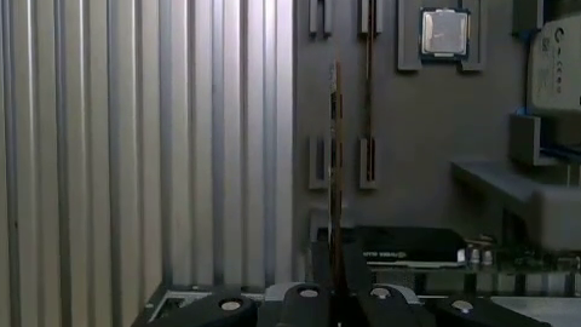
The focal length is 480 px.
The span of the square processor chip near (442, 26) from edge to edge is 3.4 centimetres.
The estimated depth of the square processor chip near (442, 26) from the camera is 34.1 centimetres.
